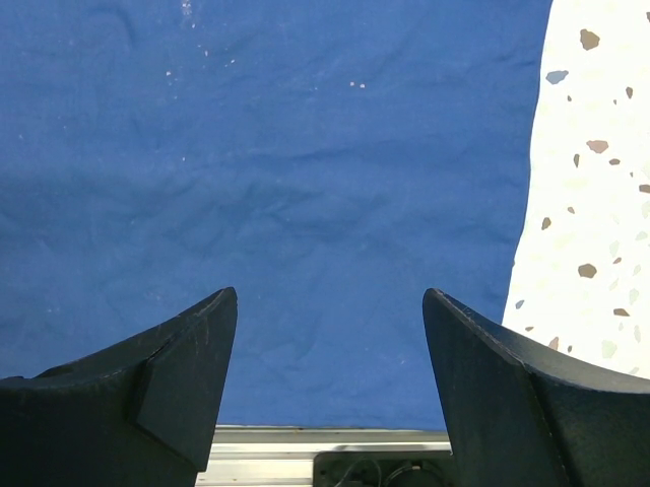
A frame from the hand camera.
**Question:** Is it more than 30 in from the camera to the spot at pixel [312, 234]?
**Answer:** No

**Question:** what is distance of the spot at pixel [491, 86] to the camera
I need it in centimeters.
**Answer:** 32.5 cm

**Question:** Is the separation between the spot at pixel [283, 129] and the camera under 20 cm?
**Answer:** No

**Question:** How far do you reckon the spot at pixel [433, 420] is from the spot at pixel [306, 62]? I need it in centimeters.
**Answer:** 33.9 cm

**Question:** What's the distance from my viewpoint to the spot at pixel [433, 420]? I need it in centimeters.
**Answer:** 38.0 cm

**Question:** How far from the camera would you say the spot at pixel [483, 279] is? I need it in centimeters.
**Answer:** 35.9 cm

